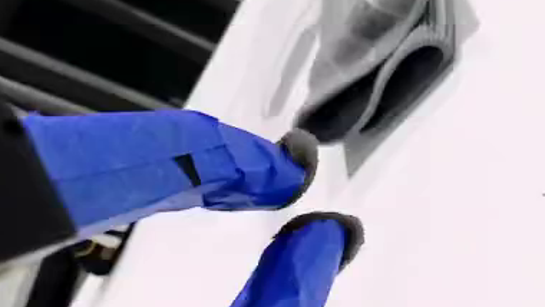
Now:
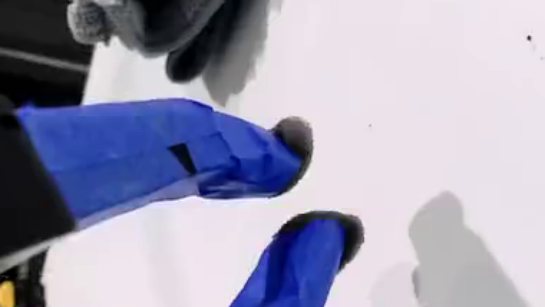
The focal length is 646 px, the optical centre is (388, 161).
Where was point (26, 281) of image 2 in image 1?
hidden
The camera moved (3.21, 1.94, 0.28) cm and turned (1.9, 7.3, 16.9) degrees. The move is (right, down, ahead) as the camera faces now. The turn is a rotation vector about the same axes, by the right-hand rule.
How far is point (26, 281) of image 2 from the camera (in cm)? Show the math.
Match in image 1: hidden, so can't triangulate
Depth by eye ≈ 83.6 cm
